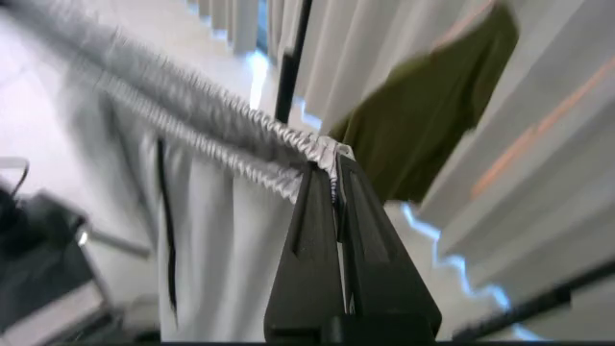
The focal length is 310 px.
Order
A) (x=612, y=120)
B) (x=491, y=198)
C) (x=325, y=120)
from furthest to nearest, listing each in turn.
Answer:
(x=325, y=120) > (x=491, y=198) > (x=612, y=120)

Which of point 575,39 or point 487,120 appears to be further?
point 487,120

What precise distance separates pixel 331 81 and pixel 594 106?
102.7cm

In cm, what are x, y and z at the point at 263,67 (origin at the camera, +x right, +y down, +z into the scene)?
(-27.1, -68.8, 204.9)

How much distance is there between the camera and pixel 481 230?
3.820ft

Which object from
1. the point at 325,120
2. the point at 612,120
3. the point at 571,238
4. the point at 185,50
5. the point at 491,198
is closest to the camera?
the point at 612,120

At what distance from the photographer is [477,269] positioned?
123.4 centimetres

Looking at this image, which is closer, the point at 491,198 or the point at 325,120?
the point at 491,198

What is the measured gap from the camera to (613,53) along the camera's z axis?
738mm

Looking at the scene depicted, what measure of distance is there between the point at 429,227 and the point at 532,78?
2.437 ft

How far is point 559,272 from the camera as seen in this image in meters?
1.014

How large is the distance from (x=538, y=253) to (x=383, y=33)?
971mm

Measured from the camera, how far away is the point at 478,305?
1.224m

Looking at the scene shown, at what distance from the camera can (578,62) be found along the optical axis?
0.795 meters

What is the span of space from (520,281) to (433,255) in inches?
12.56

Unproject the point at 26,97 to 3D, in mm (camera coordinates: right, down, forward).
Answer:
(-1357, -363, 1499)

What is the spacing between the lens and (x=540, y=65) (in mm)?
859

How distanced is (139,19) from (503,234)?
2525mm

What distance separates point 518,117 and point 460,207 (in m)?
0.428

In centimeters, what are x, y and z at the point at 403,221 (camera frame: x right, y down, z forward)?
(45.1, 22.7, 142.9)

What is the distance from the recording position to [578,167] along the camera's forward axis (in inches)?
34.17

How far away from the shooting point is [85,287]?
54.8cm

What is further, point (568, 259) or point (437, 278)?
point (437, 278)
